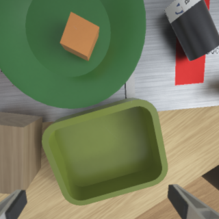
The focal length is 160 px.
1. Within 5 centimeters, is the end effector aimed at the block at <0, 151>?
no
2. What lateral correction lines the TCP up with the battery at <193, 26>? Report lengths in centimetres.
9.6 centimeters right
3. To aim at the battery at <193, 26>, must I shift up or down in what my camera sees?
up
